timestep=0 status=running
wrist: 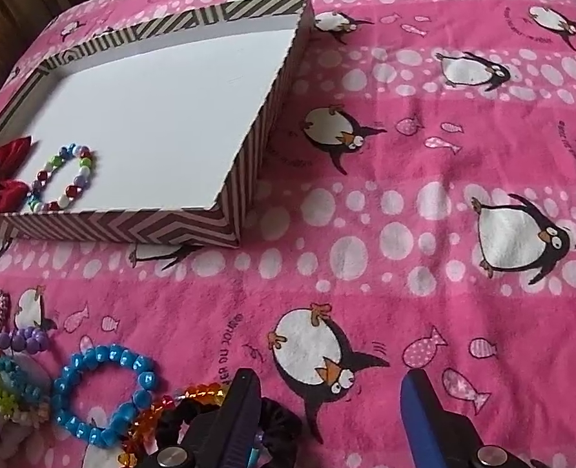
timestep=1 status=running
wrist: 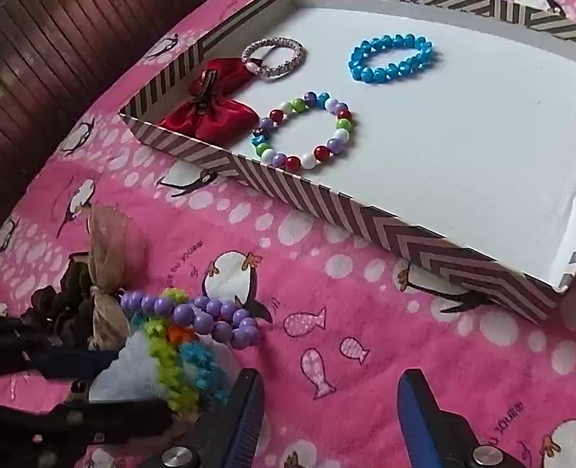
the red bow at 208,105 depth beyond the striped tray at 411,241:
12.5cm
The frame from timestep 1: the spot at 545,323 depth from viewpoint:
14.8cm
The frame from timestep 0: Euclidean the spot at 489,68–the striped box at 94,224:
28.2cm
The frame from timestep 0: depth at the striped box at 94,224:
21.1cm
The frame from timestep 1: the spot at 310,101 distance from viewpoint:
26.6cm
